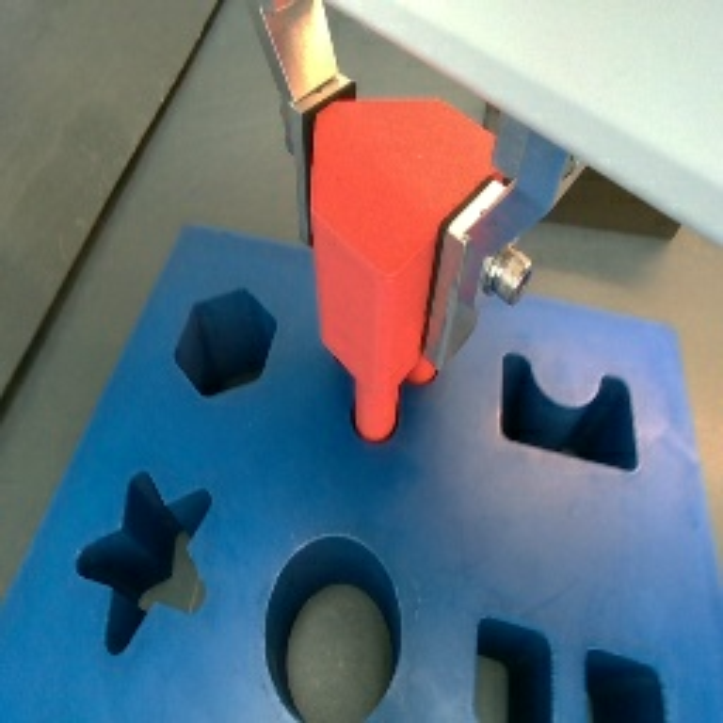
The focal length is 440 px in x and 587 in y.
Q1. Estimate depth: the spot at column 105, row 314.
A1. 25.7 cm

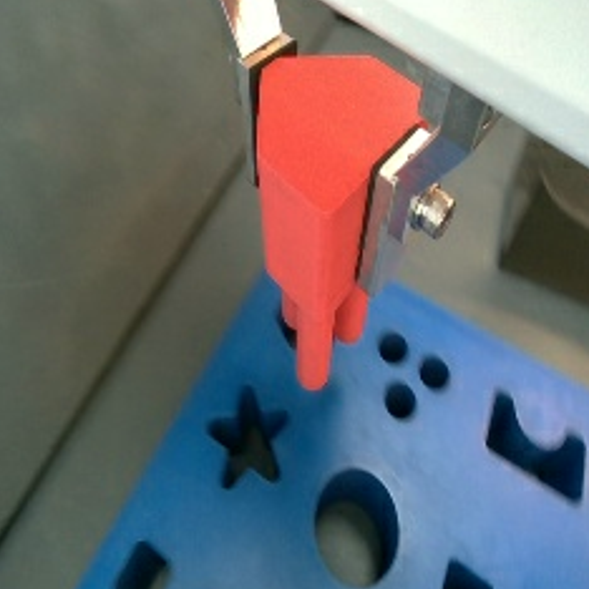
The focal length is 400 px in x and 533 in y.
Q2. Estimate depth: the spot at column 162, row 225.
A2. 32.5 cm

